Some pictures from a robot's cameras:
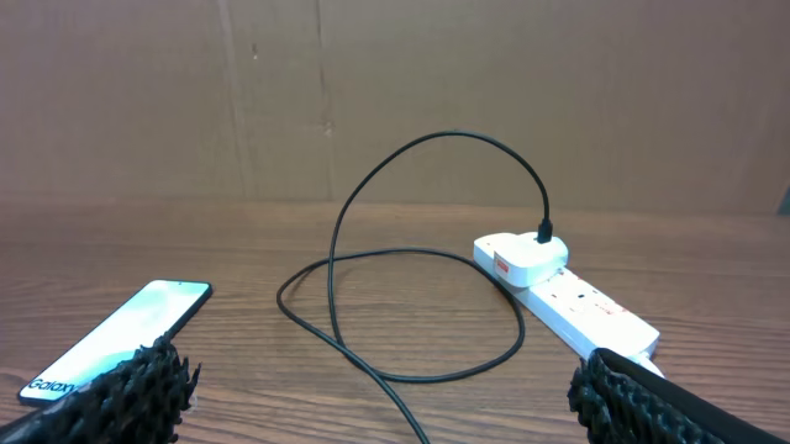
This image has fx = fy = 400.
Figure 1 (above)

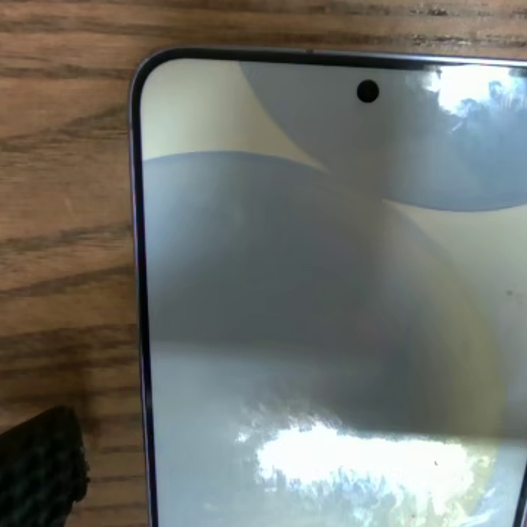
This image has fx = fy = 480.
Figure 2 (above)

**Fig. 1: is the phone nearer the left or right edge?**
Left

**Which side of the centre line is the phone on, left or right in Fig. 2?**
Right

